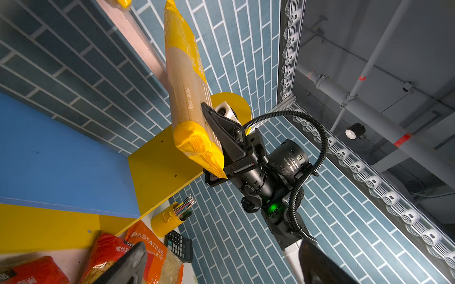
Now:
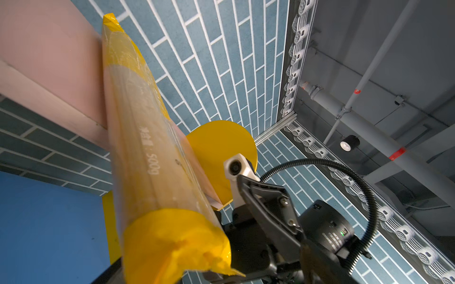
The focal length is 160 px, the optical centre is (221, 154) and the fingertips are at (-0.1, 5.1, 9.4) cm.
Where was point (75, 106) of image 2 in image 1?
[150, 50]
